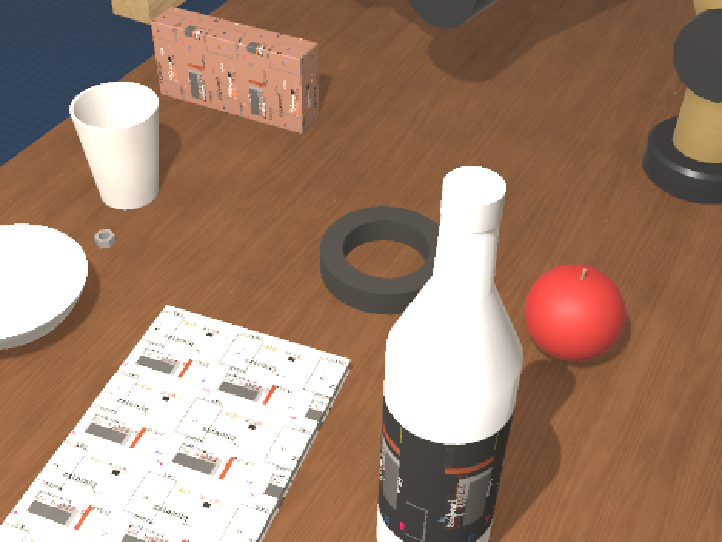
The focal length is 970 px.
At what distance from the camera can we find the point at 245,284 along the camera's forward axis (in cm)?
84.5

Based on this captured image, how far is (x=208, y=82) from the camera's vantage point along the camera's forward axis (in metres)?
1.024

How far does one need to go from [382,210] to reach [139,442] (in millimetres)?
314

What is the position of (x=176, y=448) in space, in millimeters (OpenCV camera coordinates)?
(-133, 128, 699)

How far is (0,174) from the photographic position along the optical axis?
3.129 ft

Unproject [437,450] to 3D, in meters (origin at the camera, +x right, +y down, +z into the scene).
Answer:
(0.043, 0.100, 0.542)

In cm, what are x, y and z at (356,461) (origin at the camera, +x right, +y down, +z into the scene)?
(-0.3, 13.9, 71.0)

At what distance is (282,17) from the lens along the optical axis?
3.929 feet

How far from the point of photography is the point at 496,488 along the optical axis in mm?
599

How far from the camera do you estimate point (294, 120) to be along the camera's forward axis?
1.006 meters

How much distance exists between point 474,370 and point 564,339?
0.256 meters

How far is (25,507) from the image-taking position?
0.660 metres

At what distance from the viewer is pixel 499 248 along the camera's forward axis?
88.6 cm

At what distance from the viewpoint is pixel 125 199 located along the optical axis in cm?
90.7

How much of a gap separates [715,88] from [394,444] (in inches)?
19.60
